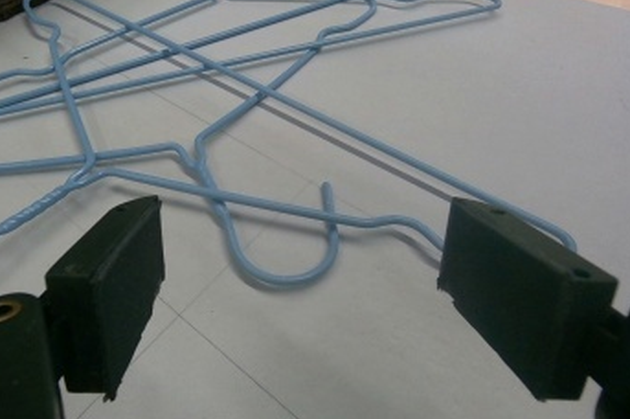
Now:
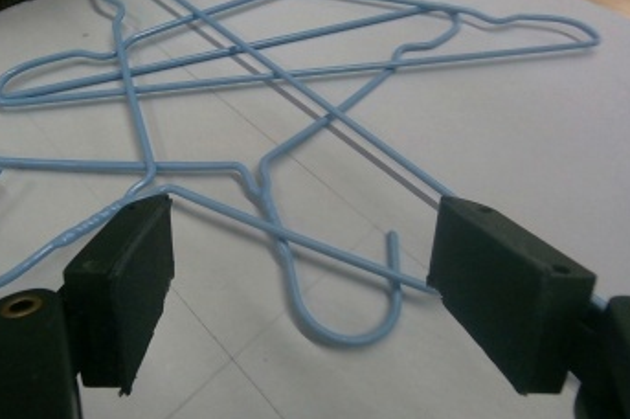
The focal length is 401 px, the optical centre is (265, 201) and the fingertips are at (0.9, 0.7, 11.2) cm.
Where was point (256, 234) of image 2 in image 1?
[195, 202]
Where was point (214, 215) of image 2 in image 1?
[152, 189]
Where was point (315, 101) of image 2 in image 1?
[246, 84]
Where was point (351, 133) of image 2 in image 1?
[283, 106]
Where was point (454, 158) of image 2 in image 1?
[381, 115]
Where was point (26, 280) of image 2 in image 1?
out of view
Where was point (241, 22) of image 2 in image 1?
[173, 29]
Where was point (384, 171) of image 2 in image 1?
[316, 134]
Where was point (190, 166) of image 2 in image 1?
[128, 152]
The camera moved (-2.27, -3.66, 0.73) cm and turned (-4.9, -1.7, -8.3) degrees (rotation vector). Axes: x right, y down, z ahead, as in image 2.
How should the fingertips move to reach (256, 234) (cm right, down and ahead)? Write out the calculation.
In image 1: (195, 202)
Lens distortion: small
Without the rotation = (195, 202) rotated by (4.9, 1.7, 8.3) degrees = (210, 159)
Disparity in y = 159 - 234 = -75 px
Pixels from centre = 159 - 201 = -42 px
Depth = (focal length × move down - pixels from centre × move ahead) / disparity = (401 × (-3.66) - (-42) × 0.73) / (-75) = (-1467.66 - (-30.66)) / (-75) = -1437 / (-75) = 19.2 cm
Right of the camera = (x - centre x) × depth / focal length = (256 - 265) × 19.2 / 401 = -0.4 cm
Down from the camera = (y - centre y) × depth / focal length = (234 - 201) × 19.2 / 401 = 1.6 cm
Offset = (right, down, depth) - fingertips = (-0.4, 1.6, 19.2) - (0.9, 0.7, 11.2) = (-1.3, 0.9, 8.0) cm
Is that point where the fingertips would close? no
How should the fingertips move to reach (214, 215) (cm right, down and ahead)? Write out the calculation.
In image 1: (152, 189)
Lens distortion: small
Without the rotation = (152, 189) rotated by (4.9, 1.7, 8.3) degrees = (169, 139)
Disparity in y = 139 - 215 = -76 px
Pixels from centre = 139 - 201 = -62 px
Depth = (focal length × move down - pixels from centre × move ahead) / disparity = (401 × (-3.66) - (-62) × 0.73) / (-76) = (-1467.66 - (-45.26)) / (-76) = -1422.4 / (-76) = 18.7 cm
Right of the camera = (x - centre x) × depth / focal length = (214 - 265) × 18.7 / 401 = -2.4 cm
Down from the camera = (y - centre y) × depth / focal length = (215 - 201) × 18.7 / 401 = 0.7 cm
Offset = (right, down, depth) - fingertips = (-2.4, 0.7, 18.7) - (0.9, 0.7, 11.2) = (-3.3, 0.0, 7.5) cm
Is that point where the fingertips would close? no
